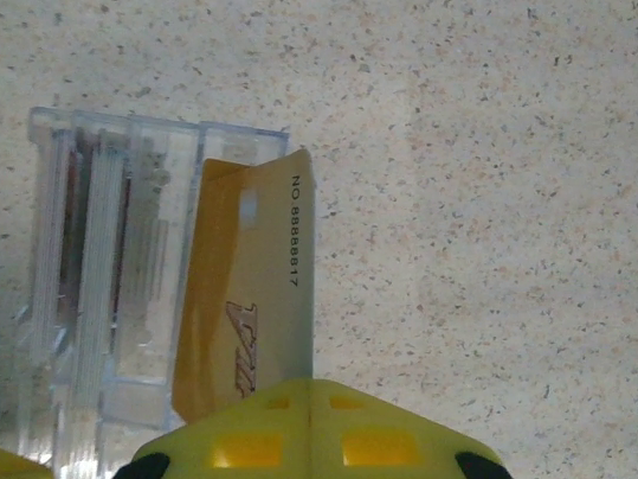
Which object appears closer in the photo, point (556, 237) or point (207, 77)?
point (207, 77)

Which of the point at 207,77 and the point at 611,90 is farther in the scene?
the point at 611,90

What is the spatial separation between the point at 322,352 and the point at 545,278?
12.1 centimetres

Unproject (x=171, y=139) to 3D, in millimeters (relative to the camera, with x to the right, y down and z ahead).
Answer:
(-68, -46, 209)

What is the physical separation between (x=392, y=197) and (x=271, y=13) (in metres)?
0.10

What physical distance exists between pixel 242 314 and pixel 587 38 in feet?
0.71

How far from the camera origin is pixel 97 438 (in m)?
0.23

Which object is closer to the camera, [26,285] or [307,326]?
[307,326]

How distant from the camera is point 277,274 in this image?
11.3cm

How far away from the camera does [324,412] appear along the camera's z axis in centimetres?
7.6

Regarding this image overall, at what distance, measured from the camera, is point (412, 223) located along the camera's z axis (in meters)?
0.23

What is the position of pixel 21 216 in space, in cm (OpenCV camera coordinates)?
(-13.7, -1.1, 20.7)

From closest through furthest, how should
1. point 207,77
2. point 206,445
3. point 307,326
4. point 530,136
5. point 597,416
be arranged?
point 206,445, point 307,326, point 207,77, point 530,136, point 597,416

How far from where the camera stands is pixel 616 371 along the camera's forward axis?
258 millimetres

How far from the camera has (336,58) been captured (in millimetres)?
213

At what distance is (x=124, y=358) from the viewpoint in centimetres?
22.3

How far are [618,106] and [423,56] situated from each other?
104 millimetres

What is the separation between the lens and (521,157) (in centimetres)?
23.1

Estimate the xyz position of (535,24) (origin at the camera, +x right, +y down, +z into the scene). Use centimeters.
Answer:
(10.4, -10.3, 22.1)

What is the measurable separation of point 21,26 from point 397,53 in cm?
16.8

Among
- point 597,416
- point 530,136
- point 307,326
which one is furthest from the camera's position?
point 597,416

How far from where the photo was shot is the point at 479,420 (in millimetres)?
252

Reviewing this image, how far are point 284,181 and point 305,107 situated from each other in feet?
0.36
